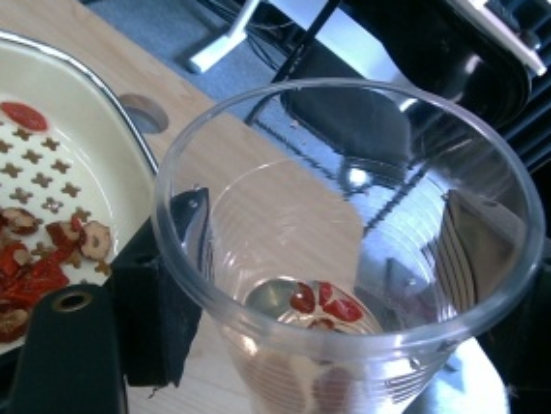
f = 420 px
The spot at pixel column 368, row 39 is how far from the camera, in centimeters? approx. 166.0cm
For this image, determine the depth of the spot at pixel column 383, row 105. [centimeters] approx. 12.5cm
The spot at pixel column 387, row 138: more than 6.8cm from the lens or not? yes
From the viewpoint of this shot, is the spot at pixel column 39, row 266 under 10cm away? no
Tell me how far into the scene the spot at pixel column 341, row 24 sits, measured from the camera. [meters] approx. 1.678m
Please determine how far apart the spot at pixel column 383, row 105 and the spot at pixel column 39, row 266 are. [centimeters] approx. 12.7cm
